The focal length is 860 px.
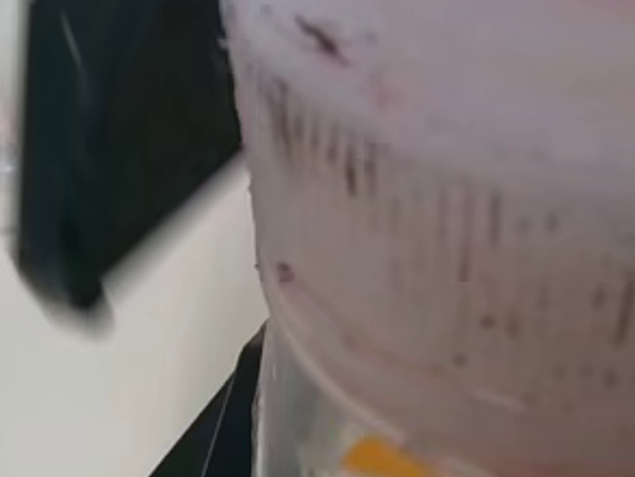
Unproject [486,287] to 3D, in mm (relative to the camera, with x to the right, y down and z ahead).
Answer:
(13, 4, 63)

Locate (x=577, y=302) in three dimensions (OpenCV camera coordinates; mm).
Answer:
(19, 5, 61)

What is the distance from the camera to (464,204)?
6.1cm

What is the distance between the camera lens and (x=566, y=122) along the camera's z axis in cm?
5.9

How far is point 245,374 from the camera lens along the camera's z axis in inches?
3.01

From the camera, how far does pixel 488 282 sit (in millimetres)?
63

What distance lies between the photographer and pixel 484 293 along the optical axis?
0.063 meters

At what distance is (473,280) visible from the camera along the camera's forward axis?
0.063 metres

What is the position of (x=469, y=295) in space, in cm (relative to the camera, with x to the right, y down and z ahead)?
(1.2, 0.4, 6.4)

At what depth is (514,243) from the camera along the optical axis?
0.061 m

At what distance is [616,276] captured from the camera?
6.0 centimetres

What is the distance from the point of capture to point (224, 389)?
76mm
